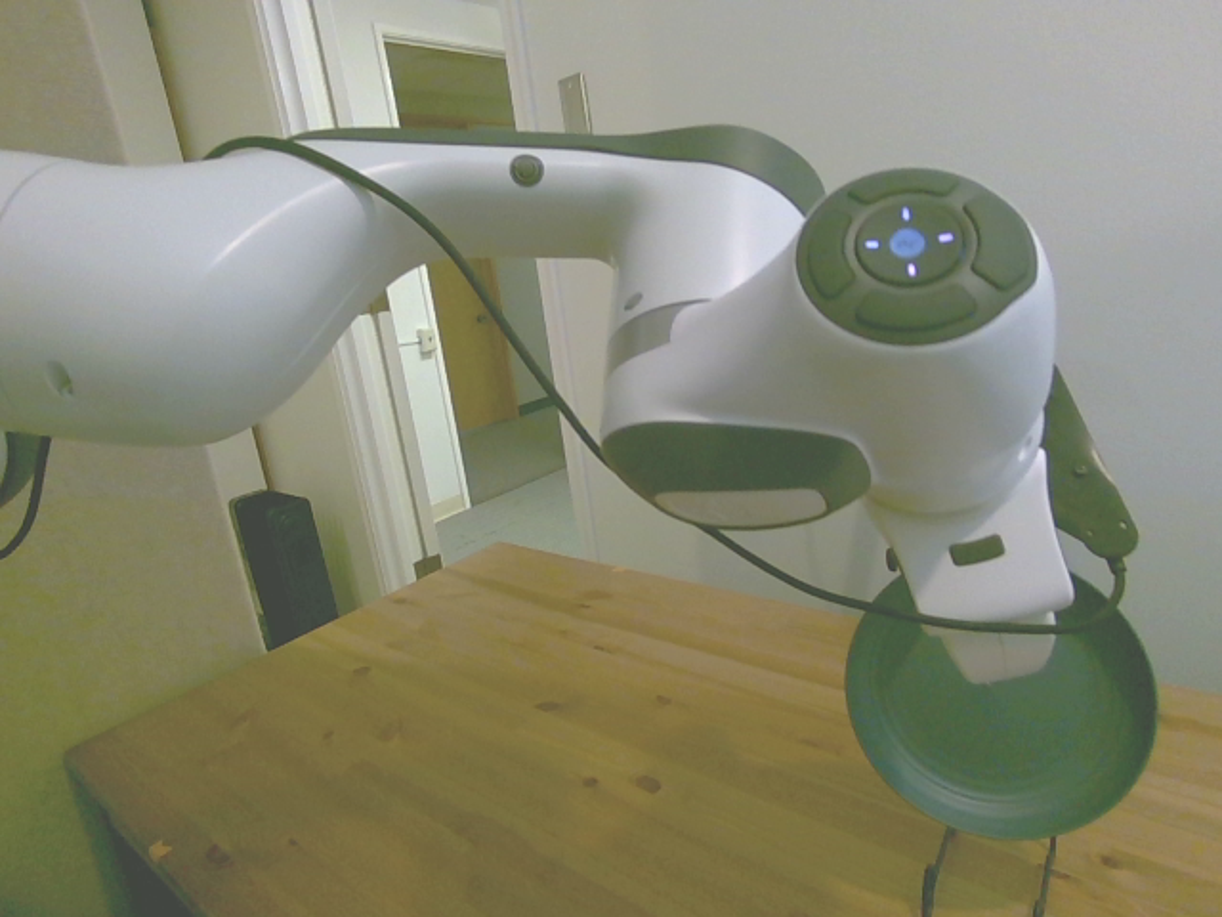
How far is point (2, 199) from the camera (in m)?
0.26
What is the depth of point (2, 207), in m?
0.25
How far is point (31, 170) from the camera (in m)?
0.27
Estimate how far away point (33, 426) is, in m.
0.29
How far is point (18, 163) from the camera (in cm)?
26.8
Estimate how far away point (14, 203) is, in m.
0.26
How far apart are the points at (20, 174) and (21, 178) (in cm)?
0.2
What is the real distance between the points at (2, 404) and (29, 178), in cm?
8.1
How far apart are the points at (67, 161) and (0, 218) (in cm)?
4.2
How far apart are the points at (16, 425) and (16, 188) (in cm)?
8.9
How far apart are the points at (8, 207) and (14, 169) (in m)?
0.02
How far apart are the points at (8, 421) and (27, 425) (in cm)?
0.6
